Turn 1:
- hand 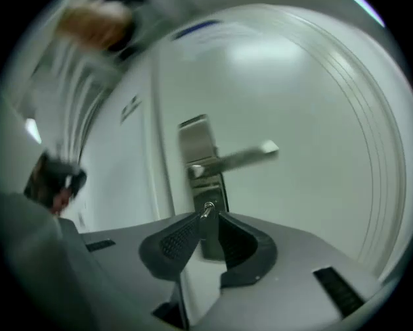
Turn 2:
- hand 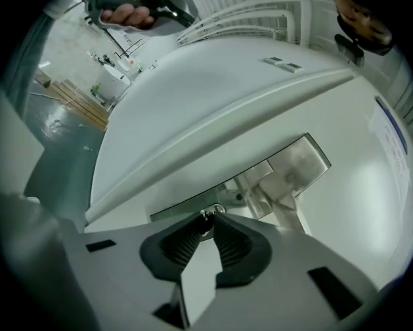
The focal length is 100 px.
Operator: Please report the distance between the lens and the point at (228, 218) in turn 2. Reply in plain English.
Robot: Depth: 0.085 m.
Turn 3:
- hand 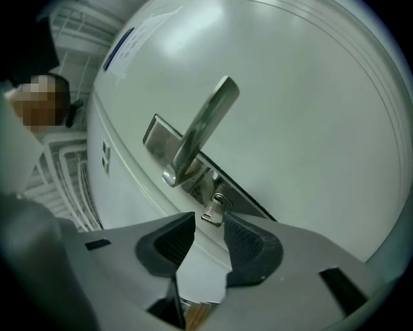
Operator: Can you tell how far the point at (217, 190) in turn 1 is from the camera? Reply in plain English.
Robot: Roughly 0.181 m.
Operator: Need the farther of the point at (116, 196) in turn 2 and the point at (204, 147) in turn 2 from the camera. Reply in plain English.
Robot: the point at (116, 196) in turn 2
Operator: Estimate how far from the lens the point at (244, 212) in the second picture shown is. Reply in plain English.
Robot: It's roughly 0.115 m from the lens.
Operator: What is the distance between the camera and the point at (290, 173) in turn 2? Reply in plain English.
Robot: Looks like 0.112 m.
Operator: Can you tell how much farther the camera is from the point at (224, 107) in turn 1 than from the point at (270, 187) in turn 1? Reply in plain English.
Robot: Looks like 0.033 m.
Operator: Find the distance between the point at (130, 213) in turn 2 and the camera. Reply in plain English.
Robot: Approximately 0.201 m.
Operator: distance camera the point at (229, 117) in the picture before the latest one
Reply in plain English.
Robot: I'd estimate 0.217 m.
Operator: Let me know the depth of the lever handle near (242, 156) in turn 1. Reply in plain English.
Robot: That's 0.175 m.
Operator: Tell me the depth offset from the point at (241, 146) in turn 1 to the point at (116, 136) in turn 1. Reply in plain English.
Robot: 0.263 m behind.
